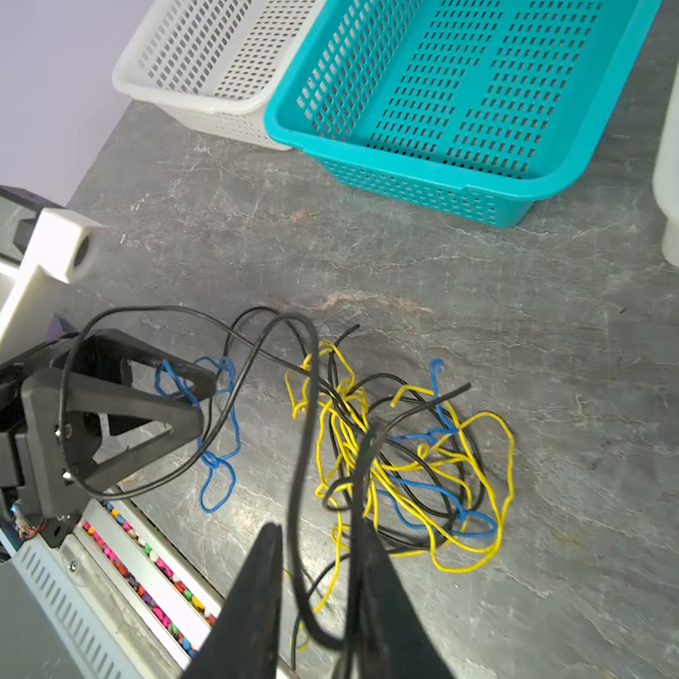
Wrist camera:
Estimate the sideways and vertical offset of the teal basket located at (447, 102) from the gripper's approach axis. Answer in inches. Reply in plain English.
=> It's 5.7 in to the right and 4.1 in up in the gripper's frame.
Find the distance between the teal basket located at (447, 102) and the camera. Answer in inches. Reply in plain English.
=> 15.9 in from the camera.
